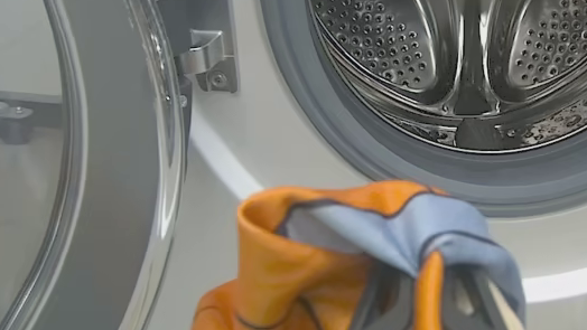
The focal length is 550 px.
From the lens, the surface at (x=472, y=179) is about 16.0 inches away.
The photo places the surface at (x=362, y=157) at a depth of 16.0 inches.
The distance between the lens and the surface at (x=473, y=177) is 16.0 inches.
